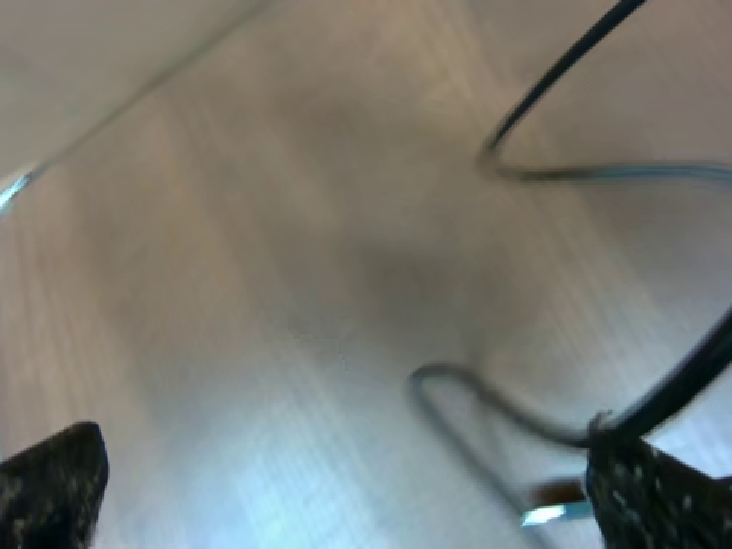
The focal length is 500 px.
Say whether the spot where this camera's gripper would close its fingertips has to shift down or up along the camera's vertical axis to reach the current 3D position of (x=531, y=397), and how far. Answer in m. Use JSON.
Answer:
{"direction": "down", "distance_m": 0.026}

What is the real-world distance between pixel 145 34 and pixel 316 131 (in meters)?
0.128

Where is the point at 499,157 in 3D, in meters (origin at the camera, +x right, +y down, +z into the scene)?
(0.069, -0.060, 0.258)

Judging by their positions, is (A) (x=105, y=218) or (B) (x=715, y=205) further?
(A) (x=105, y=218)

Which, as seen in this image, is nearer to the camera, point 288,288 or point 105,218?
point 288,288

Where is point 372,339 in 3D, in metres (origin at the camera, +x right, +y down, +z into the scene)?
(0.004, 0.035, 0.270)

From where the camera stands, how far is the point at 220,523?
0.287m

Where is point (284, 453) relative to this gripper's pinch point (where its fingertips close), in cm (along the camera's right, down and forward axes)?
(-4.2, 6.8, 18.4)

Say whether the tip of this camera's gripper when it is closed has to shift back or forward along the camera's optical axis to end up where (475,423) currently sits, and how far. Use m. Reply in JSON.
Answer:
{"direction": "forward", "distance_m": 0.156}

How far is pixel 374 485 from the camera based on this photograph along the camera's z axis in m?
0.263

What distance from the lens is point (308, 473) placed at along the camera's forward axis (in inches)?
10.78

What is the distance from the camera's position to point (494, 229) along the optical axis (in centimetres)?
25.6

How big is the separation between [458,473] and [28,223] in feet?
1.107

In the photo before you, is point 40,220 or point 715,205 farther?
point 40,220

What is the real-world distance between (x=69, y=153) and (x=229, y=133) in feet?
0.433

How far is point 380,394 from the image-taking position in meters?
0.266

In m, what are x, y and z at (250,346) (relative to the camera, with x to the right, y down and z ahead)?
(-0.068, 0.043, 0.290)

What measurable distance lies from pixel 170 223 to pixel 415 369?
181mm

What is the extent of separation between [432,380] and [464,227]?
8.1 cm

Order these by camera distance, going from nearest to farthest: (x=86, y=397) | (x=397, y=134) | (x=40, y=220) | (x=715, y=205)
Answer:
(x=715, y=205)
(x=397, y=134)
(x=86, y=397)
(x=40, y=220)

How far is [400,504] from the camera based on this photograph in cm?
25.8

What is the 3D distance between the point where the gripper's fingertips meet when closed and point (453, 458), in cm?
17.5

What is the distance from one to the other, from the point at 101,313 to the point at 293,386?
147 millimetres

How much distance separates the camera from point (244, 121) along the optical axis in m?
0.304

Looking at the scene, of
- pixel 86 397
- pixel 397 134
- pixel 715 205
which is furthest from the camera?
pixel 86 397

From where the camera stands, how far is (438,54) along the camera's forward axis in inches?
10.72

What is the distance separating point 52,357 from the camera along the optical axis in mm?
333
